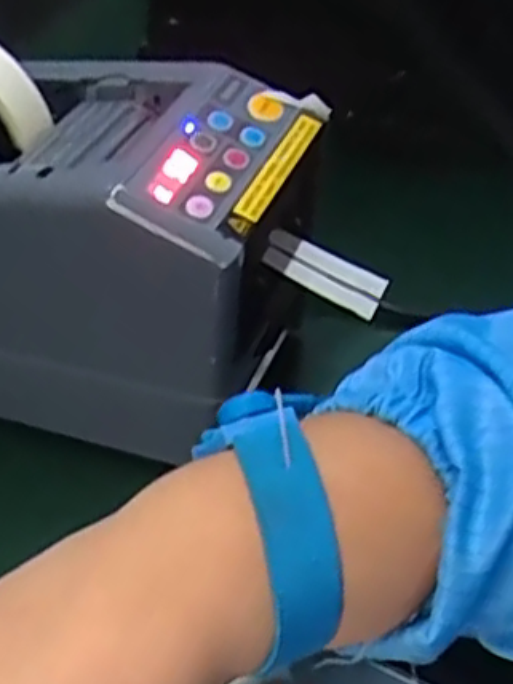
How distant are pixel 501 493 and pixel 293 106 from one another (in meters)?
0.211

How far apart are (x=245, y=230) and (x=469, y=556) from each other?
0.146 m

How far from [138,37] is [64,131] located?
26.6 centimetres

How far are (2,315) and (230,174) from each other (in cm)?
11.2

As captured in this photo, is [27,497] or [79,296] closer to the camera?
[79,296]

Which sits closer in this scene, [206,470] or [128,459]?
[206,470]

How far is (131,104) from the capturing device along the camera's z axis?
15.26 inches

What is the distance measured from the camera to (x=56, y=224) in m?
0.332

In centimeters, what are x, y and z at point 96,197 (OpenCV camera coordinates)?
(-5.6, -5.0, 31.9)

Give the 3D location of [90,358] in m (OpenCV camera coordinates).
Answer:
(-0.068, 0.007, 0.365)

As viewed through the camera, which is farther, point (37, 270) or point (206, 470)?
point (37, 270)

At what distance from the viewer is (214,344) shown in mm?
339

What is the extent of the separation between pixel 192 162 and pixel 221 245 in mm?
41

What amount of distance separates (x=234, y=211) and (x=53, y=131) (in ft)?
0.332

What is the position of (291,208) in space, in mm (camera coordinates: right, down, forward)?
(14, -53, 371)

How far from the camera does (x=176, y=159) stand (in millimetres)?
332

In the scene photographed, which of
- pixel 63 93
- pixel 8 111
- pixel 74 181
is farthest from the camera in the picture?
pixel 63 93

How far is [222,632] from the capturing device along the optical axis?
207mm

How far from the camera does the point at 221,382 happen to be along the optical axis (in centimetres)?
35.0

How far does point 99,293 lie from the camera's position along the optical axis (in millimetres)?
344

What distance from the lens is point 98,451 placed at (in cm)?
39.7

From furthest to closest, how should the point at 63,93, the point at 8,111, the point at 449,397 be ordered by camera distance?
the point at 63,93 > the point at 8,111 > the point at 449,397

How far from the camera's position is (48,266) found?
13.59 inches
